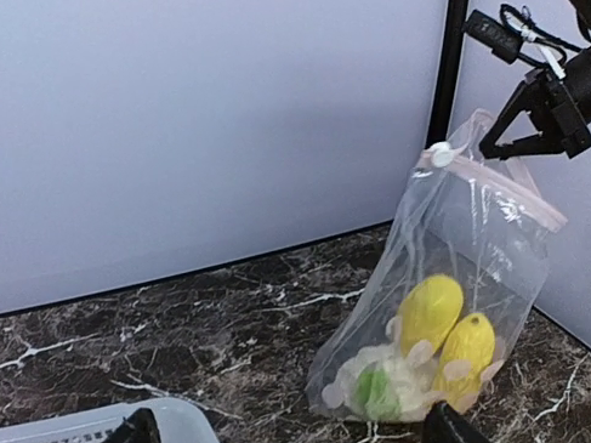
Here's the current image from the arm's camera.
| the zipper @ (509, 186) depth value | 263 mm |
| camera-nearest of the spot at (506, 245) and the spot at (585, 280) | the spot at (506, 245) |
| depth at the spot at (513, 386) | 490 mm |
| the spot at (52, 233)/the spot at (234, 168) closer to camera | the spot at (52, 233) |
